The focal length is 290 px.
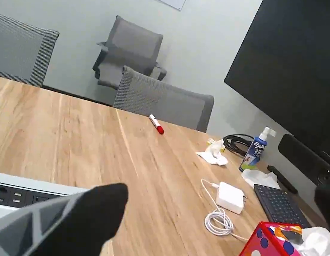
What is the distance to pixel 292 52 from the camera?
3.510ft

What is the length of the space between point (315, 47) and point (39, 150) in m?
0.936

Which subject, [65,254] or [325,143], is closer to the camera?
[65,254]

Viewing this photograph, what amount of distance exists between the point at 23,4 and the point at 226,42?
1692 mm

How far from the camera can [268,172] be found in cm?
115.6

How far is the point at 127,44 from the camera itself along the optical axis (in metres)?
2.548

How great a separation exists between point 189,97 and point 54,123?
24.47 inches

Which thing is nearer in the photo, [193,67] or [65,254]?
[65,254]

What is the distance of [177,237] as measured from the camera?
59.2 centimetres

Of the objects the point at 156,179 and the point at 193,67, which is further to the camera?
the point at 193,67

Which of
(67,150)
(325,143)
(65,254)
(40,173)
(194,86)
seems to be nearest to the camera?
(65,254)

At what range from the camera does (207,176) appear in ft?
2.932

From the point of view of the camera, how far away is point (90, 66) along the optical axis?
8.865 feet

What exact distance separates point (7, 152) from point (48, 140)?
119mm

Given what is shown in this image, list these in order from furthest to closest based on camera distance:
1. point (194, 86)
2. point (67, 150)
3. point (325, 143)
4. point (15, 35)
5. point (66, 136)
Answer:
point (194, 86) → point (15, 35) → point (325, 143) → point (66, 136) → point (67, 150)

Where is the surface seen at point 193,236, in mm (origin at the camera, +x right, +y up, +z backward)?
(56, -228, -615)

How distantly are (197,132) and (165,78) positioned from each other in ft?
4.602

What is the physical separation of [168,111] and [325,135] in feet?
2.089

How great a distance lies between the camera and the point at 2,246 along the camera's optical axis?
7.1 cm

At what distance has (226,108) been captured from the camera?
162.4 centimetres

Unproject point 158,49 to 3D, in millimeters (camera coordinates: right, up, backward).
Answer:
(-80, 717, -2673)

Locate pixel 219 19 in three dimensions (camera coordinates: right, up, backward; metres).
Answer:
(0.359, 0.756, -1.952)

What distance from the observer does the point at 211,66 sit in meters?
1.883
